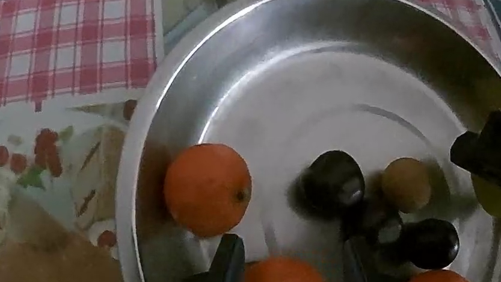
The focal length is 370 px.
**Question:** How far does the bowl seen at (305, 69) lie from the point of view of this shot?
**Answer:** 18.8 cm

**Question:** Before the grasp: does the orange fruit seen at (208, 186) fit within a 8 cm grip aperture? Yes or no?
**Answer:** yes

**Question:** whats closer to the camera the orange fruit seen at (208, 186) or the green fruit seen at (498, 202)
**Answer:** the orange fruit

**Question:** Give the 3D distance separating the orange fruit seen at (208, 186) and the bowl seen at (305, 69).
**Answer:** 8.8 cm

